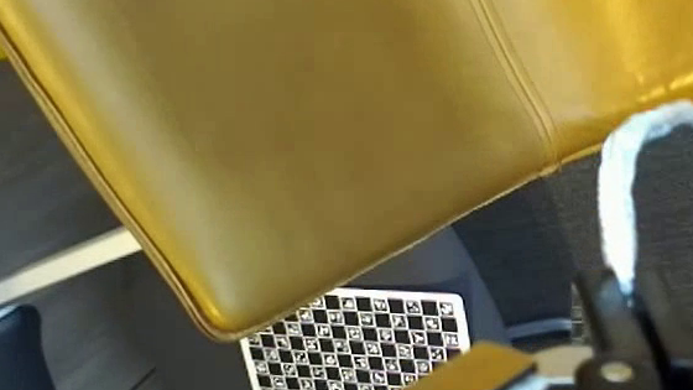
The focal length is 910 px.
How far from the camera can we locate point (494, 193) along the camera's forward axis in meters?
0.50

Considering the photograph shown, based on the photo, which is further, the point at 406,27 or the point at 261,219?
the point at 406,27

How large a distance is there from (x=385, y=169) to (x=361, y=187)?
0.78 inches

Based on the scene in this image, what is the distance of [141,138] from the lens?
37.9 cm

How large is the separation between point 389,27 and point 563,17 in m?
0.11

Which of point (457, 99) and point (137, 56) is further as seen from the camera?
point (457, 99)

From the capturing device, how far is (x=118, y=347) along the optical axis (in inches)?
57.70

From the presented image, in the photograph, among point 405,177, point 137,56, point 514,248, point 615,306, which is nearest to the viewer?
point 615,306

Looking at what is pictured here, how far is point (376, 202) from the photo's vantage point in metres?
0.45

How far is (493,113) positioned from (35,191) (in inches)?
41.70

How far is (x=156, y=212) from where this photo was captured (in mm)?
376

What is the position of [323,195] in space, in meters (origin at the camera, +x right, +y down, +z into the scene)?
(-0.010, 0.000, 0.426)

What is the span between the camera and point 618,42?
51.8 centimetres

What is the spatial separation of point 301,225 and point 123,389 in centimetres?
112.2

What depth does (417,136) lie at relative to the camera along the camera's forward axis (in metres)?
0.47

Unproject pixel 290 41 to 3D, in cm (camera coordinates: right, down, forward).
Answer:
(-2.5, -7.1, 43.4)

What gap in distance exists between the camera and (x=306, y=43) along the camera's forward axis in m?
0.44

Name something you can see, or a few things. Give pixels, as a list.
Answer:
- white rope [618,209]
